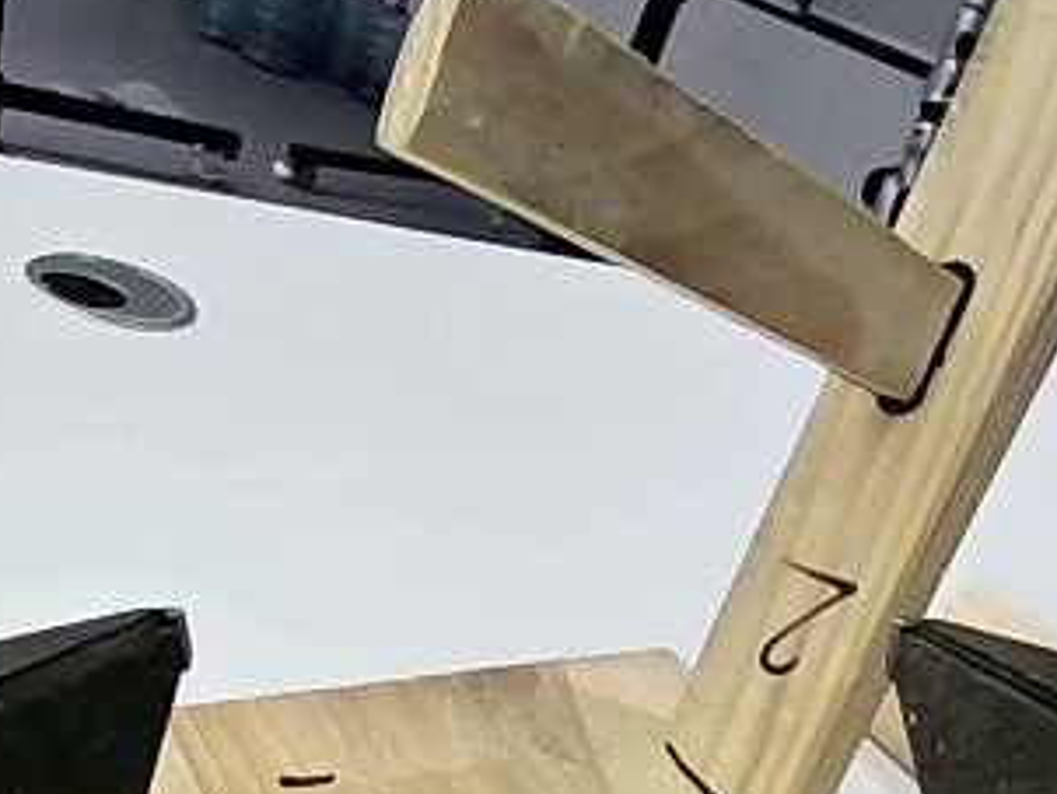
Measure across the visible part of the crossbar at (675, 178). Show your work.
Real span ≈ 2.4 cm
Endpoints: (631, 268), (711, 108)
Span in the image = sqrt((711 - 631)^2 + (268 - 108)^2) = 179 px
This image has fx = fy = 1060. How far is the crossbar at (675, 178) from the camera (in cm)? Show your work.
Depth = focal length * real span / span in the image = 1060 * 2.4 / 179 = 14.2 cm
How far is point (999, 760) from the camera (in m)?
0.080
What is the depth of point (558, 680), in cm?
24.6
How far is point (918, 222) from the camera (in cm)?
21.0
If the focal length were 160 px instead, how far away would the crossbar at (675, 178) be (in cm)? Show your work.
Depth = focal length * real span / span in the image = 160 * 2.4 / 179 = 2.1 cm
